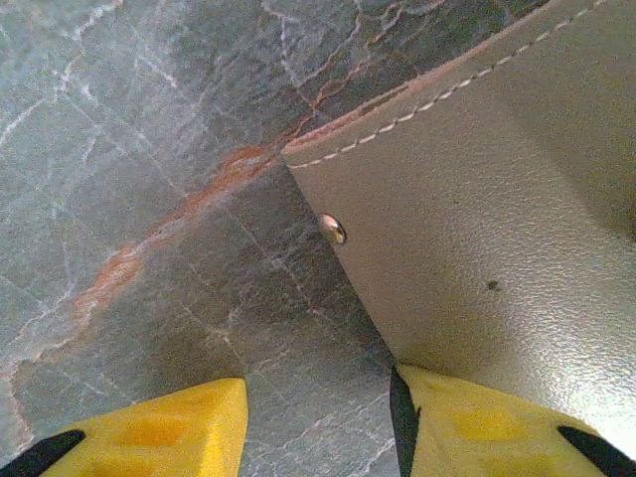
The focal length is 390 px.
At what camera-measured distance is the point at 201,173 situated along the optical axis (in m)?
0.073

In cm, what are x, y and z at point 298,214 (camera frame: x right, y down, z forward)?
(-0.3, -0.5, 7.8)

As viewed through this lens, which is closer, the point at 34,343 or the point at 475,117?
the point at 475,117

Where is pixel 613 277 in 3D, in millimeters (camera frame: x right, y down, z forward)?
(59, 8, 76)

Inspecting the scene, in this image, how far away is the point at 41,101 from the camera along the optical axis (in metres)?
0.065

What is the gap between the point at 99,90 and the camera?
0.065 metres

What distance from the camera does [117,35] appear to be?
0.063 metres

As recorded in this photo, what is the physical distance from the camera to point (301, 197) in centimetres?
7.6

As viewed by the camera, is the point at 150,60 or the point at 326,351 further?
the point at 326,351

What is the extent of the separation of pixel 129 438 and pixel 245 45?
70mm

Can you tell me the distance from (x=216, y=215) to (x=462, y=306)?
5.1 centimetres

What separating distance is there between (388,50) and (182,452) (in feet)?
0.247

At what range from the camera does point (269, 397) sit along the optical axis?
0.095m

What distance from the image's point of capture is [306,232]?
80mm

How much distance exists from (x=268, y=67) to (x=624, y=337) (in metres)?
0.090

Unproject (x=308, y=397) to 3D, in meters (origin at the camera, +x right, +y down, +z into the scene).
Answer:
(-0.001, 0.039, 0.097)

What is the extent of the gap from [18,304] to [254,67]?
6.6 cm

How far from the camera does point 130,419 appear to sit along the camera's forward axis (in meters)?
0.070

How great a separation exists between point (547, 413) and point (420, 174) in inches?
1.79

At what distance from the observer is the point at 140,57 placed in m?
0.064
